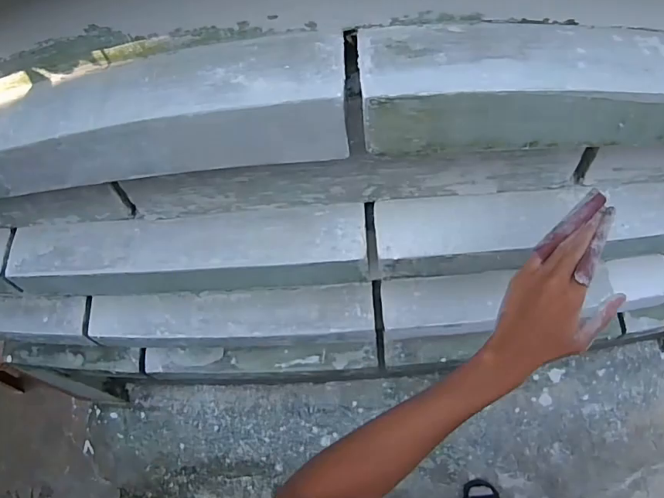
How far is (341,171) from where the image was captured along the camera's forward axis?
0.563 metres

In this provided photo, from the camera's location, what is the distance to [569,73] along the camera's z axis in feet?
1.084

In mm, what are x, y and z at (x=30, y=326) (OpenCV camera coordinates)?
(-677, 178, 888)

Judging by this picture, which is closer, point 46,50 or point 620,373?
point 46,50

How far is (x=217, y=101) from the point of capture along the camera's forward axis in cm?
35.8

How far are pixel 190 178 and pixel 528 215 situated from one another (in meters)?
0.435

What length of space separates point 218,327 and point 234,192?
1.172 ft

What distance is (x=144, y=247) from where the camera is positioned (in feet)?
2.059

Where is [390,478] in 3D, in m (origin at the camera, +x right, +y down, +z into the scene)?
(0.047, 0.213, 0.404)

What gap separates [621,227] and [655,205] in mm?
82

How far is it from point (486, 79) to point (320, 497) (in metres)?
0.378

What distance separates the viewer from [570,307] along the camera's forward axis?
0.383 meters

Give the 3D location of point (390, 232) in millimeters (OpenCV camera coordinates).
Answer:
(73, -21, 595)

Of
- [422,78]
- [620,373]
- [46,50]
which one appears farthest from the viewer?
[620,373]

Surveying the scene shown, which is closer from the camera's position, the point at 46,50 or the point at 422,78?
the point at 422,78

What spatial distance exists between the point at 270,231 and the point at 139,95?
28.1cm

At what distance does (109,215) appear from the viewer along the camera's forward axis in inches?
25.37

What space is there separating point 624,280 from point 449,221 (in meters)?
0.476

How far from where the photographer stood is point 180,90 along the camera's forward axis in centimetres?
37.0

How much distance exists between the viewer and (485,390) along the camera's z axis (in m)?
0.410

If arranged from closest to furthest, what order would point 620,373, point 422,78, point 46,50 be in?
1. point 422,78
2. point 46,50
3. point 620,373

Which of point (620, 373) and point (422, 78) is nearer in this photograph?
point (422, 78)

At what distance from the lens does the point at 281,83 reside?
356 millimetres
